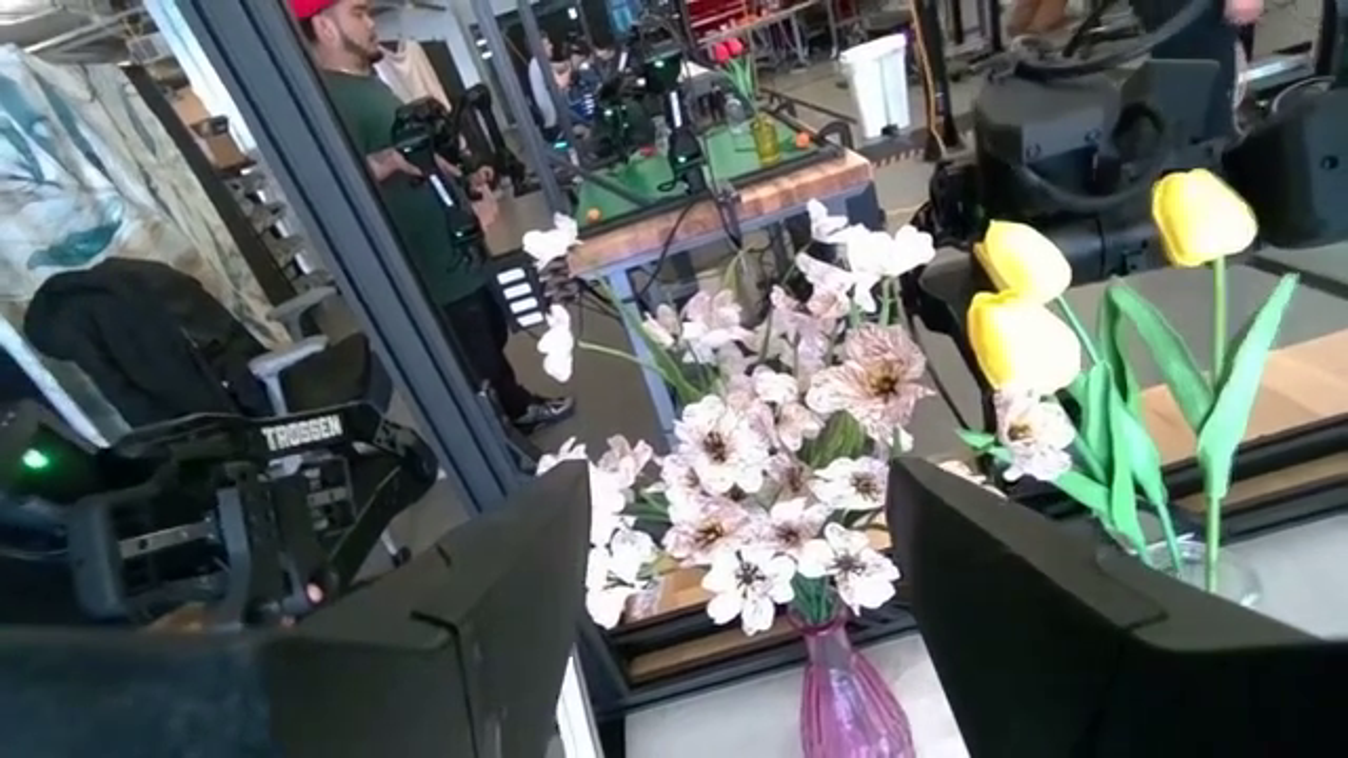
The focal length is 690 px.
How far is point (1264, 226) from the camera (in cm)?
32.0
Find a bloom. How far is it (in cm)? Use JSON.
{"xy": [839, 556], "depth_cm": 24.6}
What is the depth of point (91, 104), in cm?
224.9
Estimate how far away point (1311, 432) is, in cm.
53.0
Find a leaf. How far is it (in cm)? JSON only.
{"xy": [1224, 428], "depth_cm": 31.8}
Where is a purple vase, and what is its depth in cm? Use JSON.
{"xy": [854, 723], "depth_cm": 39.1}
